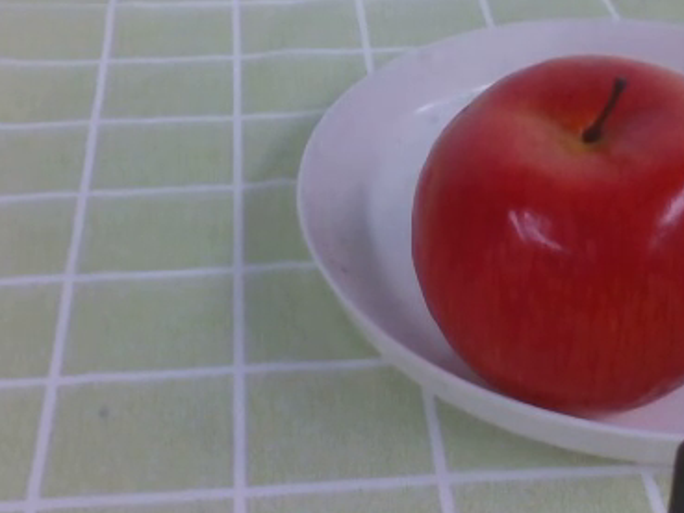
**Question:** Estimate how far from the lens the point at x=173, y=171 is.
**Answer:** I'd say 37cm.

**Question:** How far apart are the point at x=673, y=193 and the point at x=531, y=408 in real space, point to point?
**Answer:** Around 6cm.

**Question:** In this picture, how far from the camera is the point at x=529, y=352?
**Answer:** It's roughly 25cm from the lens.

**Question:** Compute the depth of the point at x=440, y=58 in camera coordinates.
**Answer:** I'd estimate 38cm.

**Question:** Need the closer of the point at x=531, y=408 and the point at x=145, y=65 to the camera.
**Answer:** The point at x=531, y=408, I think.

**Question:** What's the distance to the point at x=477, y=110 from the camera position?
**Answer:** The camera is 27cm from the point at x=477, y=110.

